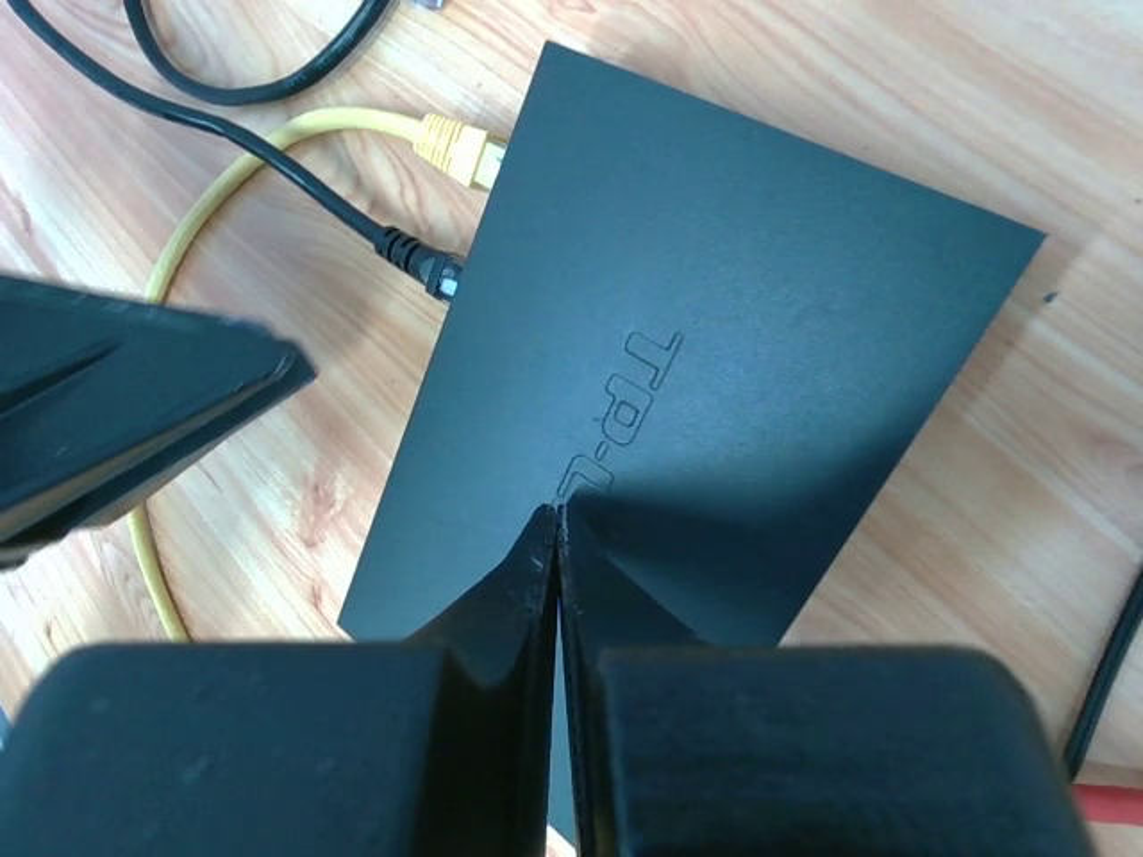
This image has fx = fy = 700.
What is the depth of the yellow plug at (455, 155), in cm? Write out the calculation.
Physical size ≈ 1.2 cm
Opposite edges: (448, 174), (469, 124)
Size in the image = √((469 - 448)² + (174 - 124)²) = 54 px
Distance from the camera = focal length × physical size / size in the image = 700 × 1.2 / 54 = 15.6 cm
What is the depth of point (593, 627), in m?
0.08
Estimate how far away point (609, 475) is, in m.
0.14
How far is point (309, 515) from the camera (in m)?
0.23
